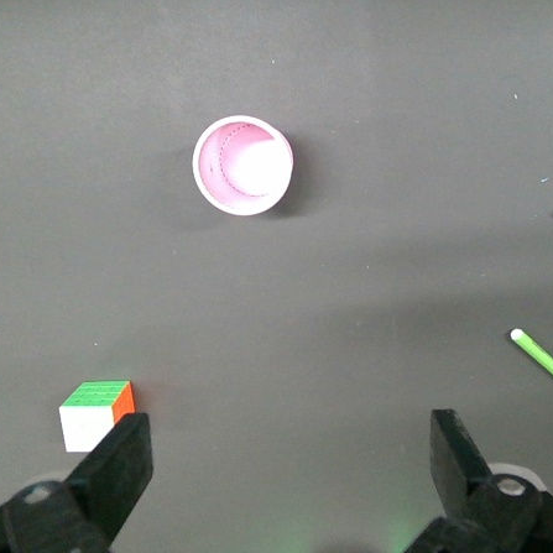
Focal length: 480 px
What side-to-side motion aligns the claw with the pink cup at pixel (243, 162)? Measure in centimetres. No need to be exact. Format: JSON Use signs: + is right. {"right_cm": -8}
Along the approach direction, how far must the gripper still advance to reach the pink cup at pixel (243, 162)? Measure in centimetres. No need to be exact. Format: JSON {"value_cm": 38}
